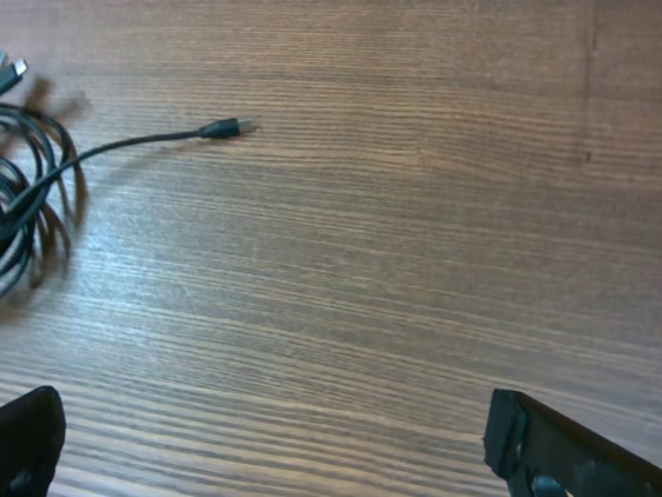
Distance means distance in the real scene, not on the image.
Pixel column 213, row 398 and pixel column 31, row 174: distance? approx. 6.8 inches
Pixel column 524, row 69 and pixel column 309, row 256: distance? approx. 5.7 inches
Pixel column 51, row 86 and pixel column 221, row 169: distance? approx. 5.1 inches
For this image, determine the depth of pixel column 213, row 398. approx. 8.5 inches
